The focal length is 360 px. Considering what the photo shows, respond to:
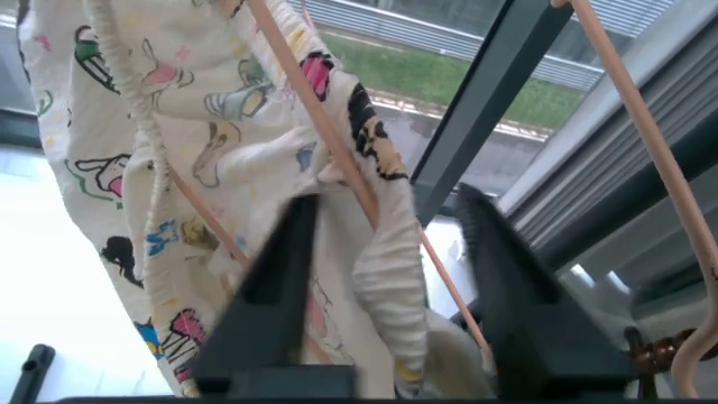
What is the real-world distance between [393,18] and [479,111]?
35.2 centimetres

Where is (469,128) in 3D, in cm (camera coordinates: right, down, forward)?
(33.2, -21.3, 106.9)

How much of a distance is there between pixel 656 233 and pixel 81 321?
1.695 m

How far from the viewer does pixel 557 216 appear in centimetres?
110.2

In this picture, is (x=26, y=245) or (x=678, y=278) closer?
(x=26, y=245)

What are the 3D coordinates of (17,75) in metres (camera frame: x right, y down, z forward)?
(-0.940, -0.347, 0.995)

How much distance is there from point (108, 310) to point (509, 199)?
1167mm

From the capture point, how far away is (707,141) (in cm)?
19.5

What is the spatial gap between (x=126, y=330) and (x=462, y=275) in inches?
39.53

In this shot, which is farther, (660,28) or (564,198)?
(564,198)

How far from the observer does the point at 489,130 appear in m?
1.065

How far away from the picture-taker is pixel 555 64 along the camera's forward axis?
96.3 centimetres

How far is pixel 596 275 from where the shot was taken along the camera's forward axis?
1.385 meters

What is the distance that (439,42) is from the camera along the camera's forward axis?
3.167ft

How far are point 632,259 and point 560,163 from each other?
0.623 meters

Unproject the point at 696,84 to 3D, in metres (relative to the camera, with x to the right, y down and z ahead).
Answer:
(0.746, -0.255, 0.787)

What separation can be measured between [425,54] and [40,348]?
1.179 meters

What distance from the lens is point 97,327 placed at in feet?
2.866

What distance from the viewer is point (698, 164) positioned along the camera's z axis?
0.658 feet

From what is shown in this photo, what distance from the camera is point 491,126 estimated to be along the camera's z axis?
41.51 inches
